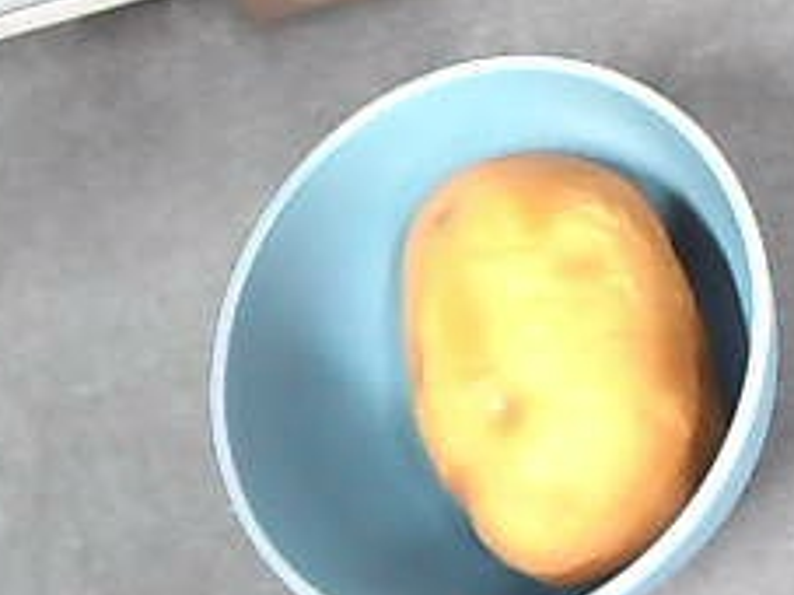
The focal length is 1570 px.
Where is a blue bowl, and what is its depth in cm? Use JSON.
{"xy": [341, 505], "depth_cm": 33.3}
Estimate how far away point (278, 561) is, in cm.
30.8
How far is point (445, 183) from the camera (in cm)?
32.8
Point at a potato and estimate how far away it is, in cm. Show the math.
Location: (557, 351)
Endpoints: (417, 412), (699, 318)
Apparent size = sqrt((699 - 417)^2 + (412 - 318)^2) = 297 px
Real size: about 5.8 cm
Distance from the camera = focal length * real size / apparent size = 1570 * 5.8 / 297 = 30.7 cm
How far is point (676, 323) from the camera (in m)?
0.305
